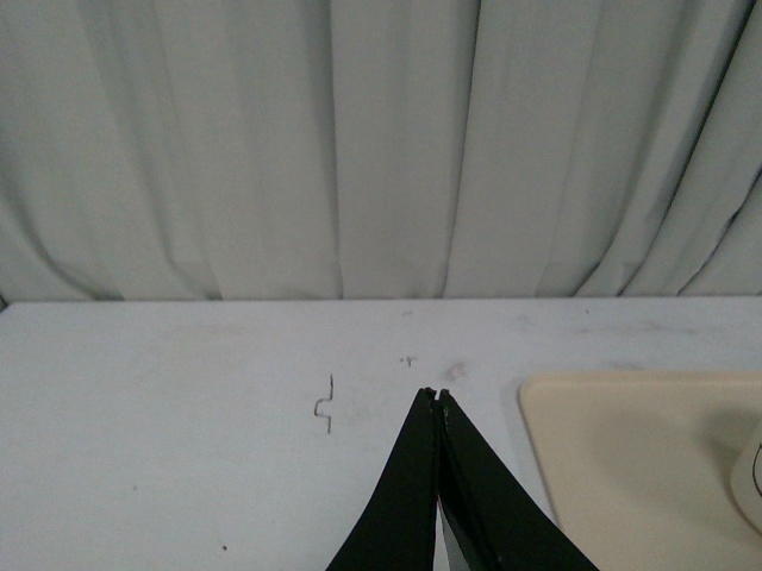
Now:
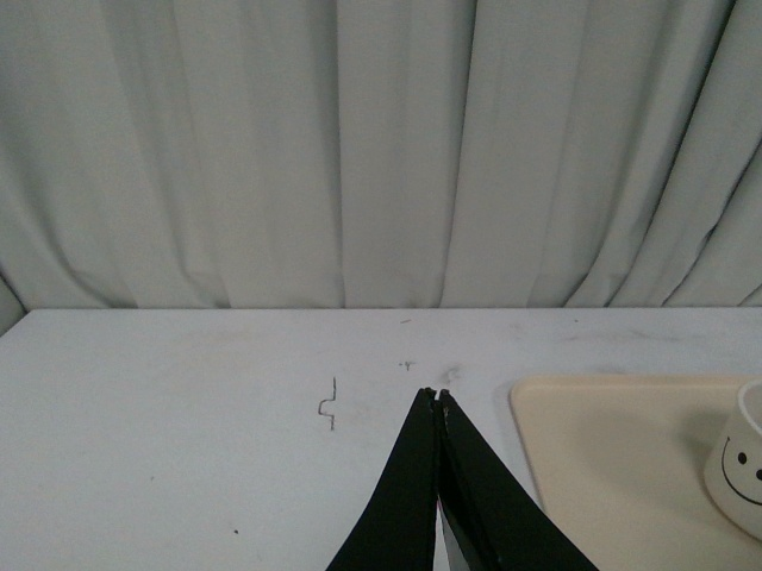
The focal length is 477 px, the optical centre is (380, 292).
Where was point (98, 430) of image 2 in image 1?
[78, 434]
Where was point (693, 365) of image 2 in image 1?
[713, 360]
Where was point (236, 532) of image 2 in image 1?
[224, 548]
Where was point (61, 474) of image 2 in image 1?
[37, 483]
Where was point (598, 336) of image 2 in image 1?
[611, 328]
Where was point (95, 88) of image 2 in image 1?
[65, 62]
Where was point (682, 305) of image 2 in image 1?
[701, 293]
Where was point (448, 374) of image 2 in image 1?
[452, 370]
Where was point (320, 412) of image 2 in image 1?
[316, 413]
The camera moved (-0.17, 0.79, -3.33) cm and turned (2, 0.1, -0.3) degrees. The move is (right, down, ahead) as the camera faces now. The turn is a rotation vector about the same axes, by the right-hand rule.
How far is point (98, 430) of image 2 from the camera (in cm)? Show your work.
Match in image 1: (78, 434)
Lens distortion: small
With the camera's turn undone = (78, 434) rotated by (-2, -0.1, 0.3) degrees = (73, 451)
Parallax in x = 73 - 98 = -25 px
Pixels from centre = 73 - 380 = -307 px
Depth = (focal length · move right - pixels from centre · move ahead) / parallax = (477 · (-0.17) - (-307) · (-3.33)) / (-25) = (-81.09 - 1022.31) / (-25) = -1103.4 / (-25) = 44.1 cm
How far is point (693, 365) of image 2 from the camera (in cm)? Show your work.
Match in image 1: (713, 360)
Lens distortion: small
With the camera's turn undone = (713, 360) rotated by (-2, -0.1, 0.3) degrees = (713, 379)
Parallax in x = 713 - 693 = 20 px
Pixels from centre = 713 - 380 = 333 px
Depth = (focal length · move right - pixels from centre · move ahead) / parallax = (477 · (-0.17) - 333 · (-3.33)) / 20 = (-81.09 - (-1108.89)) / 20 = 1027.8 / 20 = 51.4 cm
